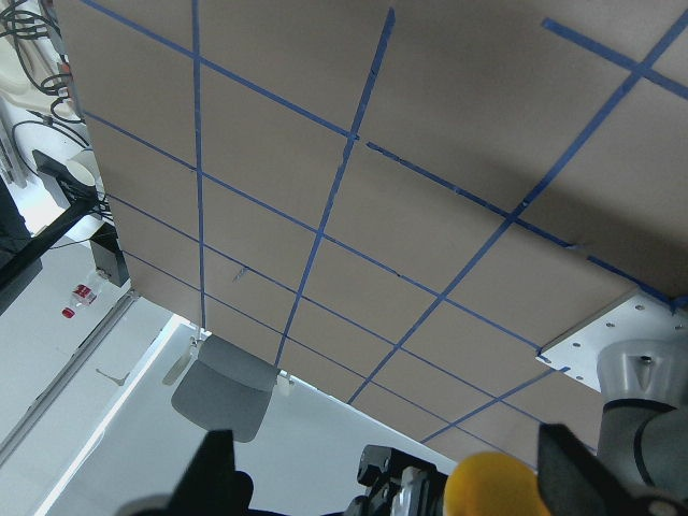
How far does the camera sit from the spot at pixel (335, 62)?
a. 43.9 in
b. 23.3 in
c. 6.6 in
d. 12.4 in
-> b.
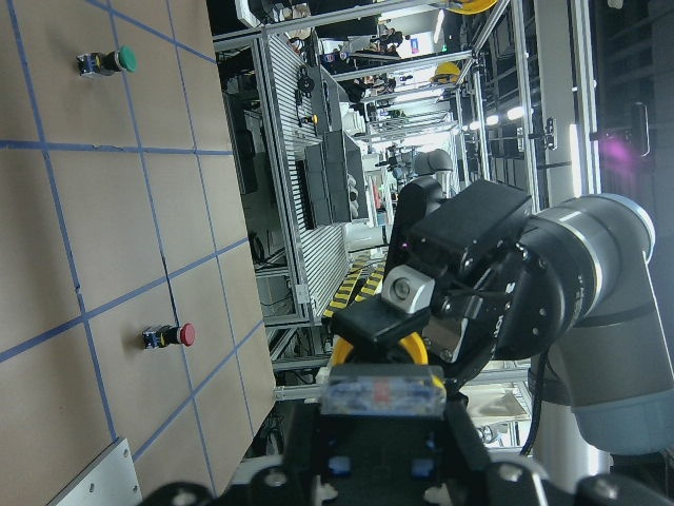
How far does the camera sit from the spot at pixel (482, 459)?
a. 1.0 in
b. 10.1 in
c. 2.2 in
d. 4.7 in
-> d.
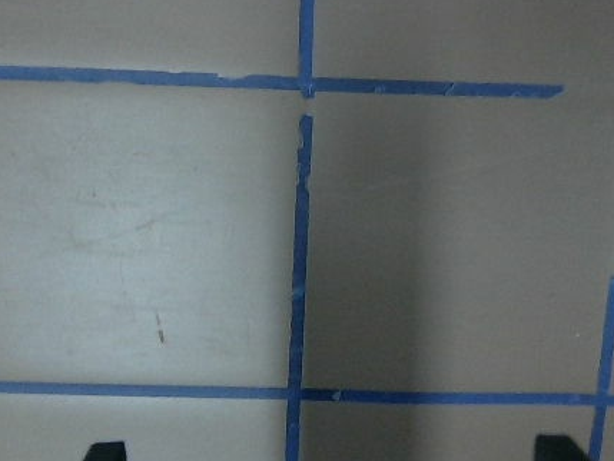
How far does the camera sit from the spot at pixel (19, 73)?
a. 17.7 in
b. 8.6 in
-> a.
